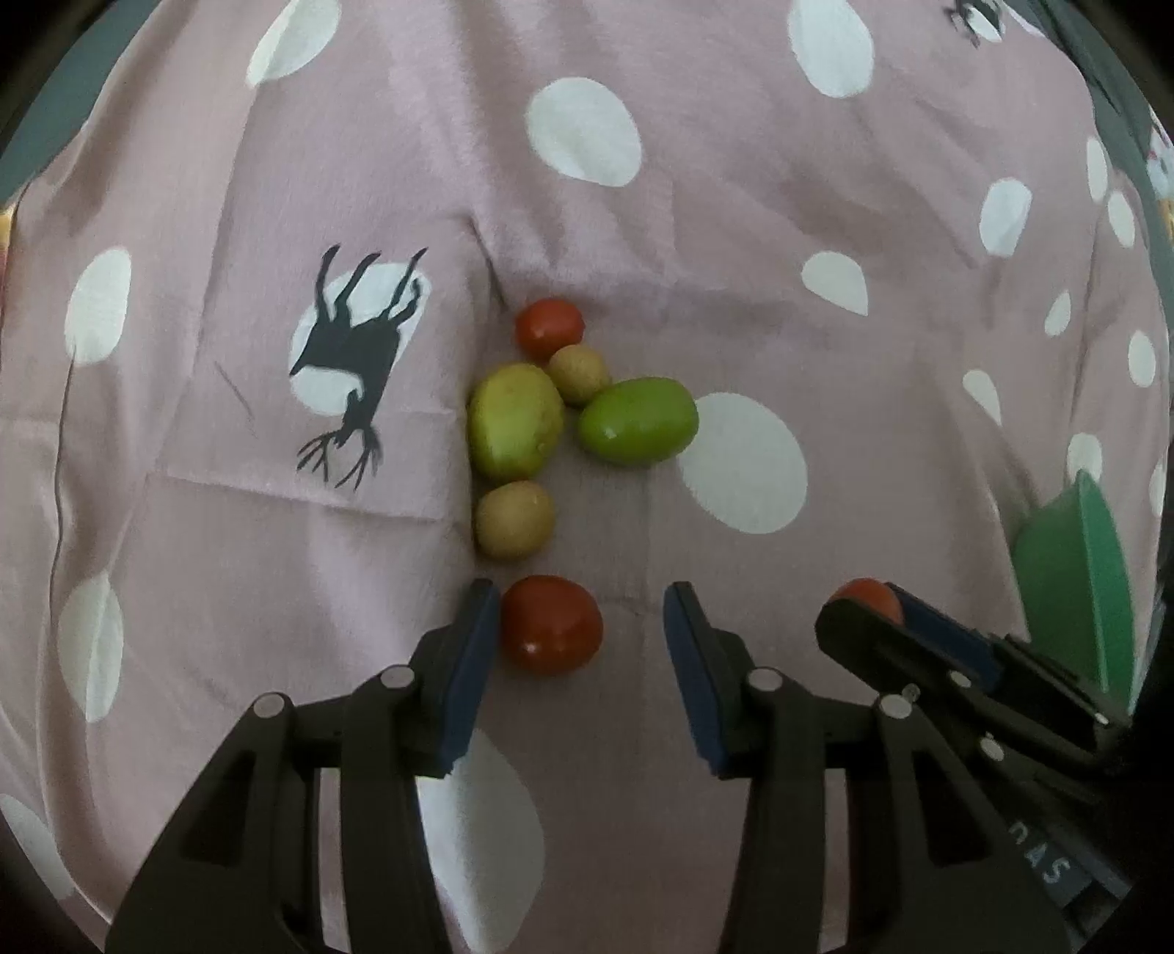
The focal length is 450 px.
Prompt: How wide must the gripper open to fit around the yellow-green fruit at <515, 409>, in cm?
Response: 3.1 centimeters

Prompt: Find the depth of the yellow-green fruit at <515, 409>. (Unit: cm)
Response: 14.0 centimeters

